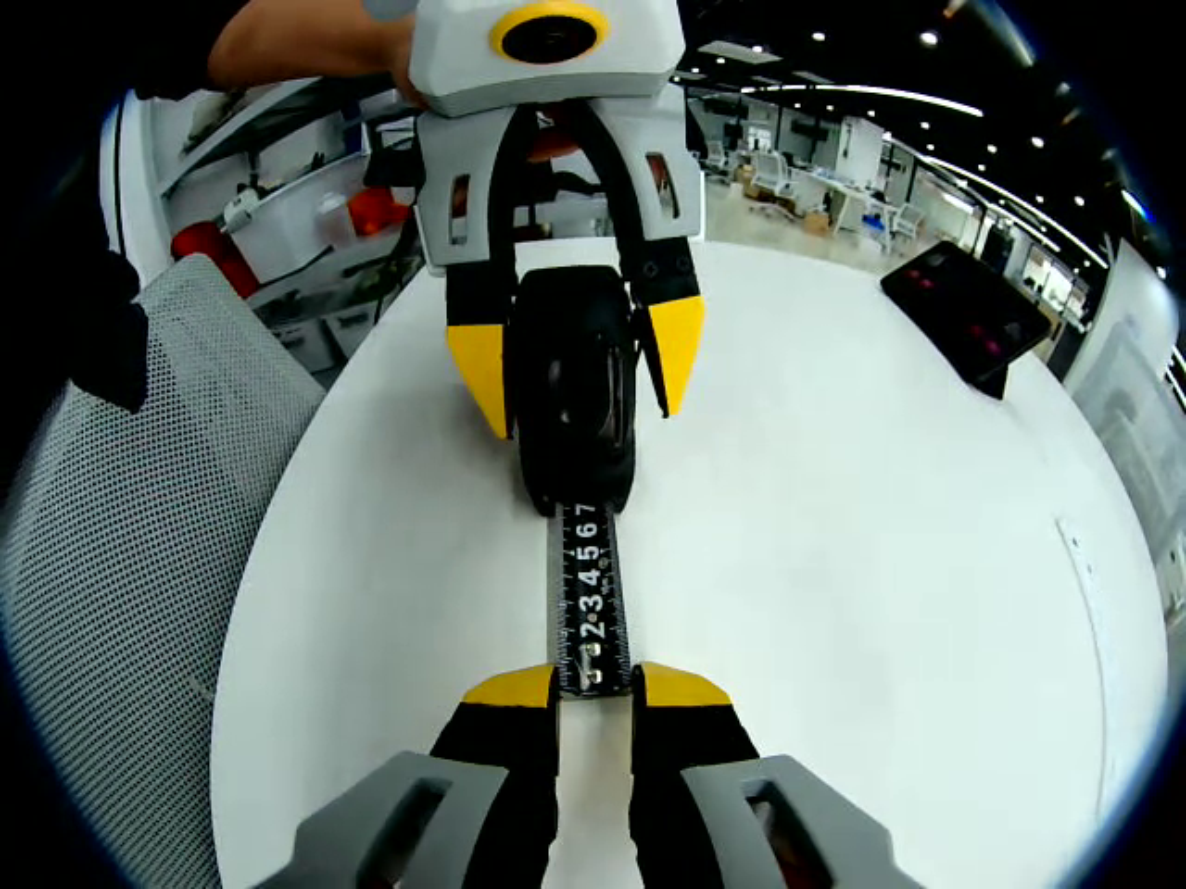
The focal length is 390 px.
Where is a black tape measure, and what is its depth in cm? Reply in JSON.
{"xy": [590, 612], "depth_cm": 13.0}
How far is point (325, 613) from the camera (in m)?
0.138
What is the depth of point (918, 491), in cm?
17.0
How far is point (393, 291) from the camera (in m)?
1.137
